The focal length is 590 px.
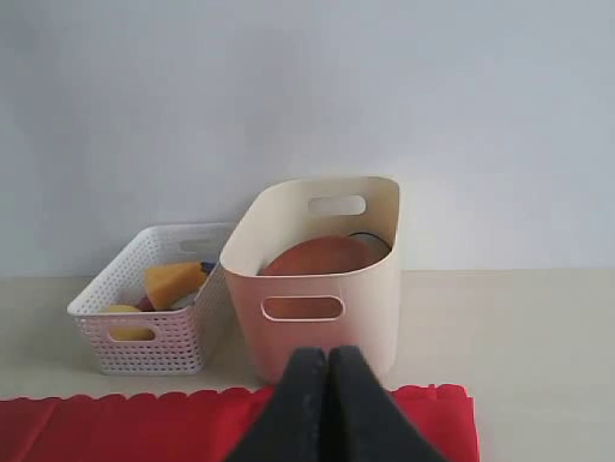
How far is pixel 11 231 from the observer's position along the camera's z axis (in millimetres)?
915

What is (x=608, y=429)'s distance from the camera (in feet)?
1.698

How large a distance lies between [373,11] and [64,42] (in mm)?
388

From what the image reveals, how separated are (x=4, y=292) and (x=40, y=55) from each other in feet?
1.209

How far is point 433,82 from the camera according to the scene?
673 millimetres

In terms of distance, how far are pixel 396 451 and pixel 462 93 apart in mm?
643

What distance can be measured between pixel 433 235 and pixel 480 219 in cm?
6.3

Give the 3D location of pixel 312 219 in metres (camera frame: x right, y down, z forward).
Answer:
(0.006, -0.016, 0.780)

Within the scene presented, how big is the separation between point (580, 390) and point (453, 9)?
40.8 centimetres

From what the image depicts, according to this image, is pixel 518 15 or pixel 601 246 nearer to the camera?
pixel 518 15

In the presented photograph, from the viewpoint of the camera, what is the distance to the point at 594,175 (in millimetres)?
684

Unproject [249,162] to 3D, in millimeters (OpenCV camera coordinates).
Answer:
(-75, -90, 775)

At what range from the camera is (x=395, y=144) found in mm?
720

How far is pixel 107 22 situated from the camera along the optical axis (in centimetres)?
72.2

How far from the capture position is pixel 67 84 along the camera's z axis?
0.774 metres

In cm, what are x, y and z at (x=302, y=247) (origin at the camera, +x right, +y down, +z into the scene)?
(-0.6, 2.0, 69.2)

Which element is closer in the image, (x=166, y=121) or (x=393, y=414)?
(x=393, y=414)

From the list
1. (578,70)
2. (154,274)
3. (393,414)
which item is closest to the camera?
(393,414)

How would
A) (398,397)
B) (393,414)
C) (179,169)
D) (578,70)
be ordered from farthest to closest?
(179,169)
(578,70)
(398,397)
(393,414)

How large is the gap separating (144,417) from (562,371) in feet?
1.385

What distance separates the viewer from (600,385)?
56.4 centimetres

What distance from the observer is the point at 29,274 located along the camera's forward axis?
3.120ft

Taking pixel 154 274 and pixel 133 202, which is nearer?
pixel 154 274
